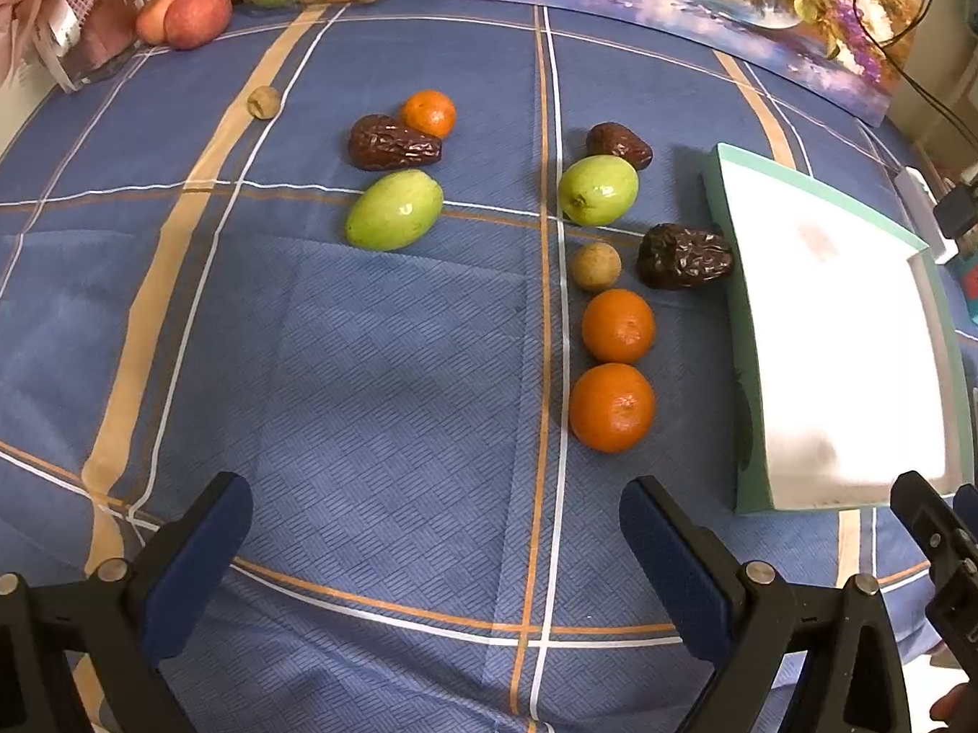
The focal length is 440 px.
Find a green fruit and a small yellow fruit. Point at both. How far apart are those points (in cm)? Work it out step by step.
Green fruit: at (398, 207), depth ≈ 20.6 cm
Small yellow fruit: at (595, 269), depth ≈ 20.4 cm
Difference across the image ≈ 10.1 cm
Depth difference = 20.6 - 20.4 = 0.2 cm
Distance = √(difference across the image² + depth difference²) = √(10.1² + 0.2²) = 10.1 cm
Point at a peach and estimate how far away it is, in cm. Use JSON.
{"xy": [198, 12], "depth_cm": 30.3}
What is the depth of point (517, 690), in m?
0.147
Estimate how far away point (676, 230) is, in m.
0.203
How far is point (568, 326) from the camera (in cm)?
21.3
